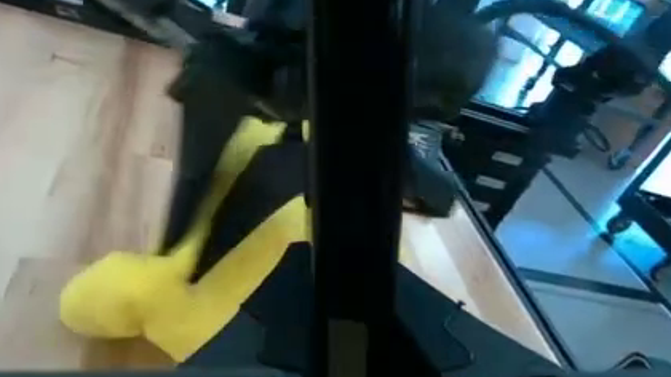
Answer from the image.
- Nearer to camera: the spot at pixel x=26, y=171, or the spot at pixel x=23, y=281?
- the spot at pixel x=23, y=281
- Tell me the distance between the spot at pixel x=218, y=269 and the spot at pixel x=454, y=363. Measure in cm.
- roughly 17.7cm
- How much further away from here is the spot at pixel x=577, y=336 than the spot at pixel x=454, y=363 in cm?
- roughly 189.5cm
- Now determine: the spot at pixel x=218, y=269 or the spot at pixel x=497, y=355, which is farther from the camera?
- the spot at pixel x=218, y=269
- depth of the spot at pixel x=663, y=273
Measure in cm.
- roughly 257.1cm
